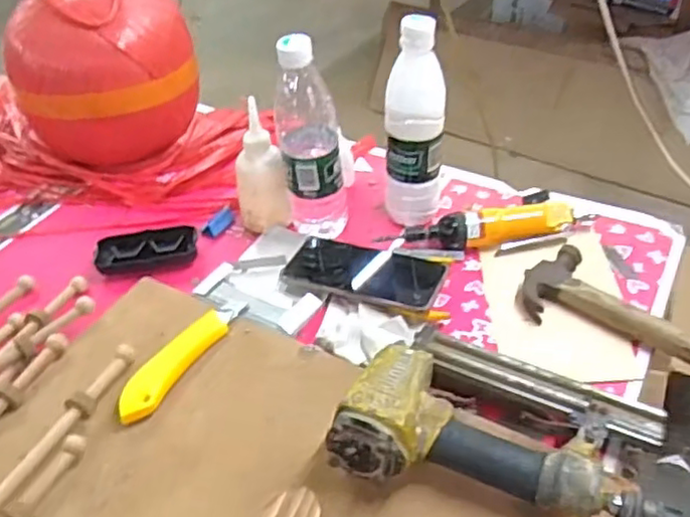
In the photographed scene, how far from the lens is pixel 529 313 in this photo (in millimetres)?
647

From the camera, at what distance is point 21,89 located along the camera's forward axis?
76.9cm

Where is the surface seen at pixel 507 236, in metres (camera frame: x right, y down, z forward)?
(0.171, -0.023, 0.706)

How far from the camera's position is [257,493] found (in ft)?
1.672

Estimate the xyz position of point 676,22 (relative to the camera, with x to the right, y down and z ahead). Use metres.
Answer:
(0.830, -0.591, 1.679)

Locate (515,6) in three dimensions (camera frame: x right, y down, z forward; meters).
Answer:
(0.520, -0.769, 2.046)

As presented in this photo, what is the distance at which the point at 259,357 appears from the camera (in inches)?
24.03

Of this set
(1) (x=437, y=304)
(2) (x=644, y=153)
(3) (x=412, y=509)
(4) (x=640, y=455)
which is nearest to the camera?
(3) (x=412, y=509)

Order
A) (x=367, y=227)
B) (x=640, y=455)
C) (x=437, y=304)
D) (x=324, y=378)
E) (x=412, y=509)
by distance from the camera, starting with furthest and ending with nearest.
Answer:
1. (x=640, y=455)
2. (x=367, y=227)
3. (x=437, y=304)
4. (x=324, y=378)
5. (x=412, y=509)

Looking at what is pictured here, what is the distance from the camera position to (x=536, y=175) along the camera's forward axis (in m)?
1.849

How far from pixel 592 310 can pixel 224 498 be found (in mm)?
369

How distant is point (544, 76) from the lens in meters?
1.740

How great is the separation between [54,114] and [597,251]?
61.8 cm

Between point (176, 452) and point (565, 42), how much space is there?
1.576m

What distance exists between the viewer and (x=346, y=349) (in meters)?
0.628

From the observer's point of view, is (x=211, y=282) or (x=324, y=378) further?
(x=211, y=282)

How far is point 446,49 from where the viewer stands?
1.778 m

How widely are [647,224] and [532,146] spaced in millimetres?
1141

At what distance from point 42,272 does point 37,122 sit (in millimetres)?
203

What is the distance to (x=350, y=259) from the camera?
2.512 feet

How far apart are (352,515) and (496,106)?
1514 millimetres

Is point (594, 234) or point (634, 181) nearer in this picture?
point (594, 234)

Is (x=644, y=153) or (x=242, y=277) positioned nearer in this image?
(x=242, y=277)
